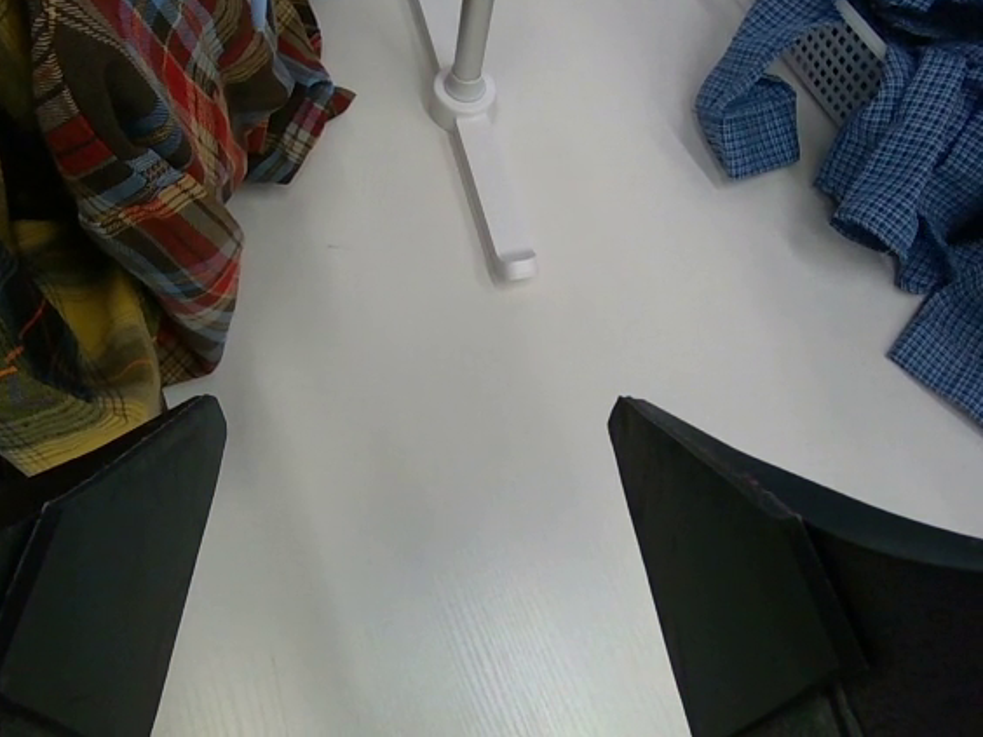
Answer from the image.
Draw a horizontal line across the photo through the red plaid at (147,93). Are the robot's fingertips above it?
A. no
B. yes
A. no

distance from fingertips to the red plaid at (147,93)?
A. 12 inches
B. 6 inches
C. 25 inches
B. 6 inches

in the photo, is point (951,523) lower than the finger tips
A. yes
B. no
A. yes

